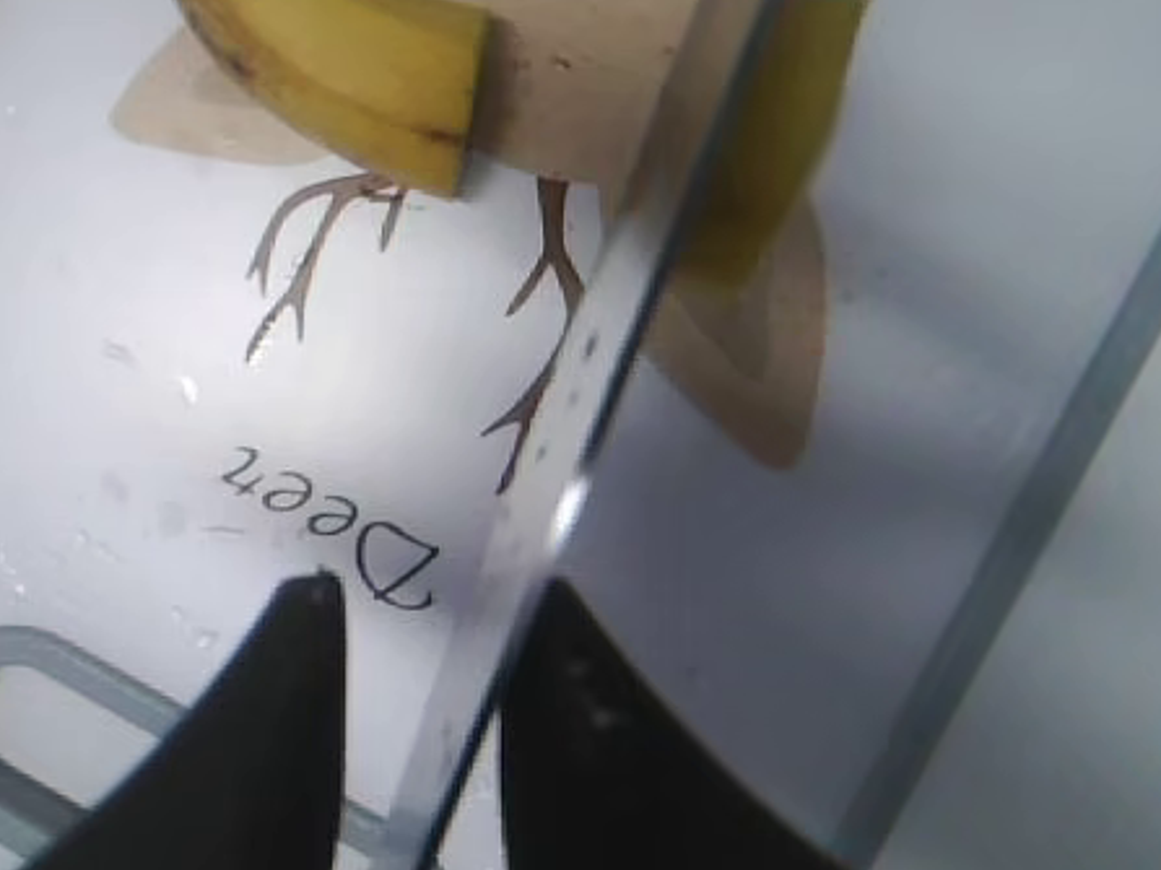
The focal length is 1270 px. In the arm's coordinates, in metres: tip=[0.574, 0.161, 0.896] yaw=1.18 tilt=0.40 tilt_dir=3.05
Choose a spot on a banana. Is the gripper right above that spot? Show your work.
Banana: at (351, 53)
Going straight down, the gripper lands at: (488, 524)
Error right in the image ≈ -0.020 m
Error up in the image ≈ 0.080 m
Image right, in the arm's axes = (cos(yaw), sin(yaw)) = (cos(1.18), sin(1.18)) = (0.381, 0.925)
Image up, in the arm's axes = (-sin(yaw), cos(yaw)) = (-0.925, 0.381)
Move = error right × image right + error up × image up = -0.020 × (0.381, 0.925) + 0.080 × (-0.925, 0.381) = (-0.082, 0.012) m
Target = tip + move = (0.574, 0.161) + (-0.082, 0.012) = (0.492, 0.173) m
Distance to move = √((-0.082)² + 0.012²) = 0.083 m
Lined up (within 0.02 m)? 0.083 ≥ 0.02, so no
